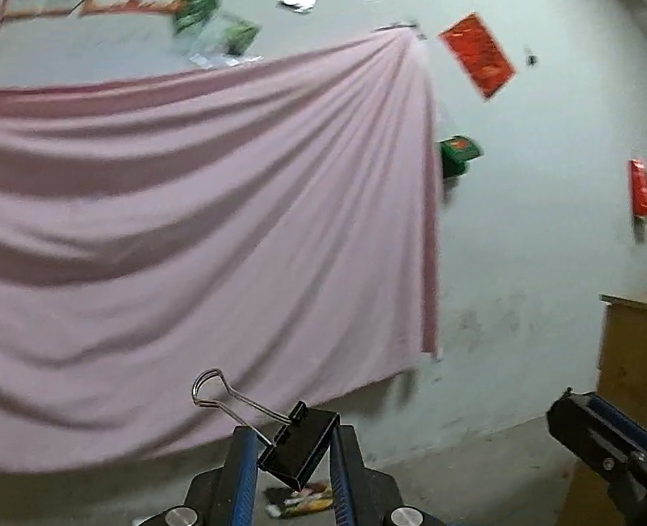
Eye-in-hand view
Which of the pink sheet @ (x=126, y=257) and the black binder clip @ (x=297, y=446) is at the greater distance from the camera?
The pink sheet.
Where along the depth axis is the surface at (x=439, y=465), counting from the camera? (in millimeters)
1300 millimeters.
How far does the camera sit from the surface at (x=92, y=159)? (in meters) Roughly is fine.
0.83 meters.
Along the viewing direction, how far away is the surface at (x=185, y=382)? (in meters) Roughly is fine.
0.92 meters.
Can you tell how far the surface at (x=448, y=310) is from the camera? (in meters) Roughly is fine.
1.38 meters.
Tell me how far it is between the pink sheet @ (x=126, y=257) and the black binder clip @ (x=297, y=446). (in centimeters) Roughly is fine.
90 centimeters.
